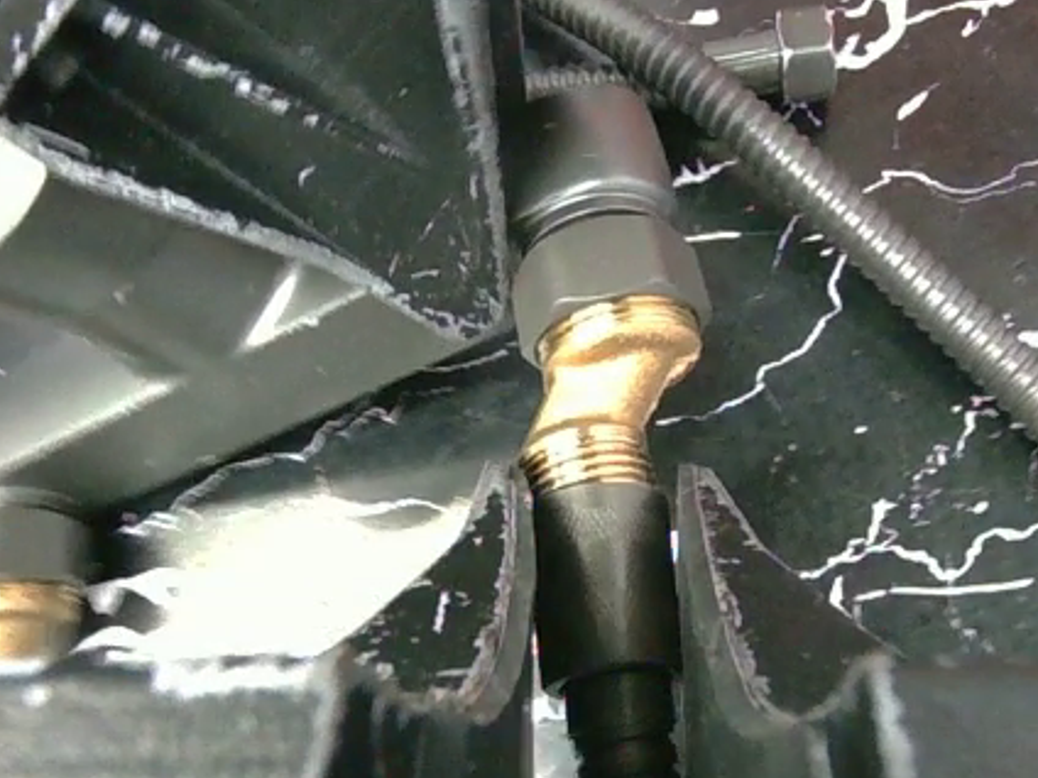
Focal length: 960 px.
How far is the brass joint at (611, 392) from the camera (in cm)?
14.5
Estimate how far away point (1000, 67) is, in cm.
24.1
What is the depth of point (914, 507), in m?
0.206
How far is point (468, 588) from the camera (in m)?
0.097
